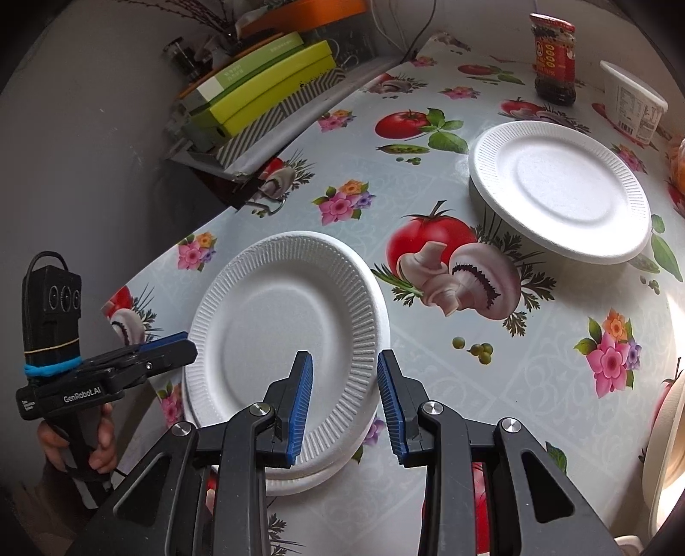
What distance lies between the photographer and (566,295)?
0.124 m

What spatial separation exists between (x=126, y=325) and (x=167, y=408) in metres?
0.105

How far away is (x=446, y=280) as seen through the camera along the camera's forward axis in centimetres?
16.2

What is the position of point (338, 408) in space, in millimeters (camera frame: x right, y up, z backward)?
(-2, -64, -133)

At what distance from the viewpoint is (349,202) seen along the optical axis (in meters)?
0.226

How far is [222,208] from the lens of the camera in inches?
41.03

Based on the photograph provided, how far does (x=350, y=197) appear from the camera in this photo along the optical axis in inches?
9.03

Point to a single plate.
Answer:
(561, 193)

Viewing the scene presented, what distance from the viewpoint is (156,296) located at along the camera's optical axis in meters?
0.247

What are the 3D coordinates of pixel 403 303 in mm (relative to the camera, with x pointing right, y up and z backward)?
(39, -9, -167)

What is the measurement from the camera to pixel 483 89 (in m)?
0.252

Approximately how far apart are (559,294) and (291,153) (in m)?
0.332

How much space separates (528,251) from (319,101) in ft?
1.452

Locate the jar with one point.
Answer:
(553, 58)

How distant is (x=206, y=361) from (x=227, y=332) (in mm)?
30

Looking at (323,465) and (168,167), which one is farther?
(168,167)

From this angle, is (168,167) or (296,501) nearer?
(296,501)

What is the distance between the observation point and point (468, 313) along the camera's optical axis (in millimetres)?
147

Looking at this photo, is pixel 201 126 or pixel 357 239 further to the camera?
pixel 201 126
